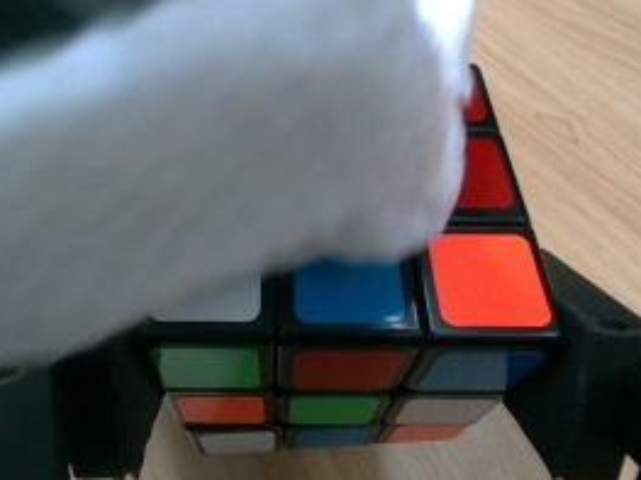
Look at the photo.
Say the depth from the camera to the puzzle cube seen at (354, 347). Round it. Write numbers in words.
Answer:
seven centimetres
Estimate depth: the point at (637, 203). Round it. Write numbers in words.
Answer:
twenty-one centimetres
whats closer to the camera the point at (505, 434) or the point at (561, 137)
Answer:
the point at (505, 434)
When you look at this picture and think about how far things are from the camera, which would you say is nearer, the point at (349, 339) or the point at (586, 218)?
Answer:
the point at (349, 339)
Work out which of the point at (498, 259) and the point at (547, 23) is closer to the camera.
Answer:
the point at (498, 259)
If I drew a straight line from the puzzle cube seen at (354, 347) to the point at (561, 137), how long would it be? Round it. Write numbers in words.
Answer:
nineteen centimetres
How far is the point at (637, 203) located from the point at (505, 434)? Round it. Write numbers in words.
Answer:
eleven centimetres
